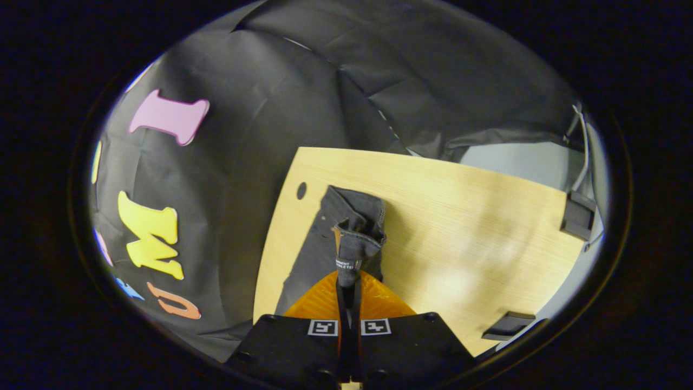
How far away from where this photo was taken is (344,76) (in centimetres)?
54.2

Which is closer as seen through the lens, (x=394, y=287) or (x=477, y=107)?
(x=394, y=287)

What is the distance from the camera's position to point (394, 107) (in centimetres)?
69.8

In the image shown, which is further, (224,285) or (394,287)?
(224,285)

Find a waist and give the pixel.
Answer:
(354, 244)

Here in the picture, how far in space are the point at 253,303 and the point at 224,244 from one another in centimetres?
44.7

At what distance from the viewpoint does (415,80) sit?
1.683 ft

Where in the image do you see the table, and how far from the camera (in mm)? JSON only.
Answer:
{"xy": [460, 233], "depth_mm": 187}

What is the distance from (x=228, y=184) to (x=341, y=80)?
24.29 inches

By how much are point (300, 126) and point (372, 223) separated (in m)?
0.497

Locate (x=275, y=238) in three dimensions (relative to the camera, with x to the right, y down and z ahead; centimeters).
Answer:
(-25.0, 15.4, 55.6)

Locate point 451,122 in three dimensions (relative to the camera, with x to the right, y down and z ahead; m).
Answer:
(0.534, -0.450, 0.691)

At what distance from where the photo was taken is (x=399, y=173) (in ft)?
0.903

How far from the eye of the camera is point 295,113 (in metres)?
0.526

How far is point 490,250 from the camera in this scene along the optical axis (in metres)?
0.152

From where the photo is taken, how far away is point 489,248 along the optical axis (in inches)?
6.06

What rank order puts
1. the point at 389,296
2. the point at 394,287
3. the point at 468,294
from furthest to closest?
the point at 394,287
the point at 468,294
the point at 389,296

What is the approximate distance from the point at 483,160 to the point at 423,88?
52.2 cm

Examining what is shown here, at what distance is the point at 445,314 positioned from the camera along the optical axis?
0.519ft
